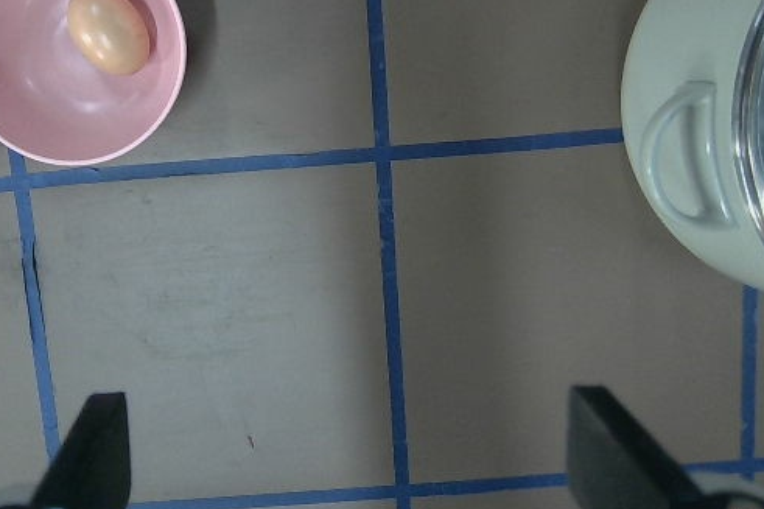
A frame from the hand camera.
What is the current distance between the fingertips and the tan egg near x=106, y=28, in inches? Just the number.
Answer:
12.6
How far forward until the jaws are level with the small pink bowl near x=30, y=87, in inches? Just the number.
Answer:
11.9
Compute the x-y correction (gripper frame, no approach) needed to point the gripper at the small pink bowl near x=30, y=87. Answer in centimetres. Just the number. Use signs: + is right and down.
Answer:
(-17.6, -6.2)
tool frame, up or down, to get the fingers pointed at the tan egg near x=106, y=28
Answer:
up
